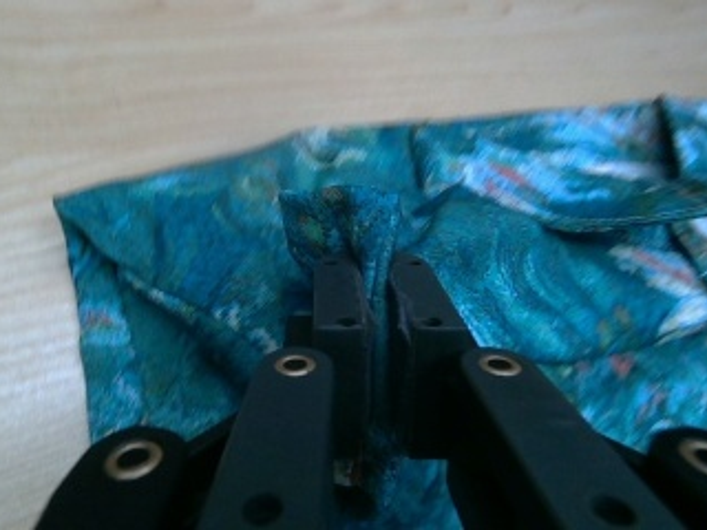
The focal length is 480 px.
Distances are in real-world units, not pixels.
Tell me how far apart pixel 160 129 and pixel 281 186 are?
0.05 m

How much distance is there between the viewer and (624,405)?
0.476 ft

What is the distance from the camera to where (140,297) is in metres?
0.12

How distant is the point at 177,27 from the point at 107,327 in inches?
6.15

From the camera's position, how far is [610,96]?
0.27 metres

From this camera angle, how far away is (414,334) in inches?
3.15

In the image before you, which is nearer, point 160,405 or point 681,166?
point 160,405

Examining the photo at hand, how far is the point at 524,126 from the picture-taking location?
0.22 metres

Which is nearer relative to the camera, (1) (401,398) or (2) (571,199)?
(1) (401,398)

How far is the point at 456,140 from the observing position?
20.4 cm

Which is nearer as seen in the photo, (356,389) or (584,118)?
(356,389)

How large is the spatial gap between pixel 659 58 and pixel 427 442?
33.8 cm

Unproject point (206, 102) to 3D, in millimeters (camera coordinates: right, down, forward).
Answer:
(-58, -64, 186)

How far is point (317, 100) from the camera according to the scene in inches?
8.03

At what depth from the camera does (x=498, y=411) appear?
0.06 metres

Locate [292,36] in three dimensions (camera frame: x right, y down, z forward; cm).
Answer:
(-2.9, -10.9, 22.6)

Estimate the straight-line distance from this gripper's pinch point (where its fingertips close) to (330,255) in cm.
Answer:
1.3

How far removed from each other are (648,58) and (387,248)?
11.63 inches

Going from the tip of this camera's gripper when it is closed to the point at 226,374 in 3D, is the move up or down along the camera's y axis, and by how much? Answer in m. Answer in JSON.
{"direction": "down", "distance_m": 0.017}

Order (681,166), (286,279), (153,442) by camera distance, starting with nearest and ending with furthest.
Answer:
(153,442) → (286,279) → (681,166)

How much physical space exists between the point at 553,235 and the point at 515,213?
1.6 cm

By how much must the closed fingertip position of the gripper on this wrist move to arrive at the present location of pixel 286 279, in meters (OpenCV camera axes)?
(-0.020, -0.004, 0.014)

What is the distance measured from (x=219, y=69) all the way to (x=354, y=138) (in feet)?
0.22

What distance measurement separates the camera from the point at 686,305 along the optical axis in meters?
0.17

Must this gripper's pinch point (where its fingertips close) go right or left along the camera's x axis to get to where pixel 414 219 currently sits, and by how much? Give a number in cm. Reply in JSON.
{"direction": "right", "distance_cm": 2.0}

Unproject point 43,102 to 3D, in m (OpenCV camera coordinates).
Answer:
(-0.111, -0.058, 0.164)

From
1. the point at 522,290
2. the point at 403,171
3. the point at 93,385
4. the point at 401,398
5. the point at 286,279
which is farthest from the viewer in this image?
the point at 403,171
